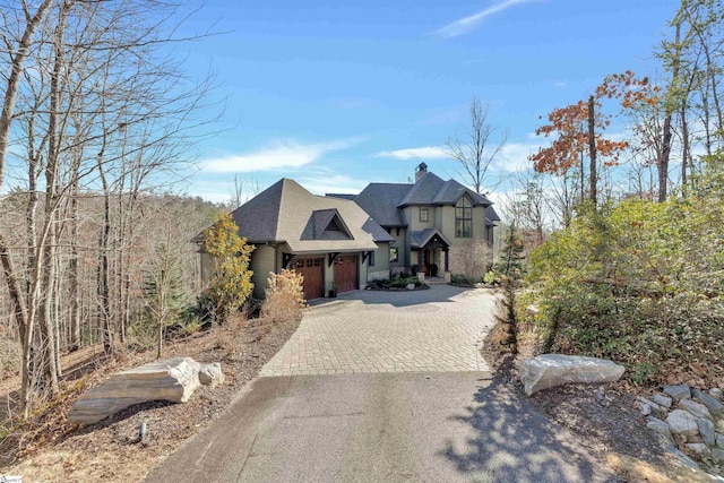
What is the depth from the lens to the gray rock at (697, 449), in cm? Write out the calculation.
Edge pixels: (683, 446), (710, 450)
Real size across the view ~ 39.7 cm
Size in pixels = sqrt((710 - 683)**2 + (450 - 446)**2) = 27 px
Focal length ~ 300 px
Depth = focal length * real size / size in pixels = 300 * 39.7 / 27 = 441.1 cm
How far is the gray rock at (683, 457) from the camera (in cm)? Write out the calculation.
Edge pixels: (671, 449), (697, 469)
Real size across the view ~ 42.1 cm
Size in pixels = sqrt((697 - 671)**2 + (469 - 449)**2) = 33 px
Depth = focal length * real size / size in pixels = 300 * 42.1 / 33 = 382.7 cm
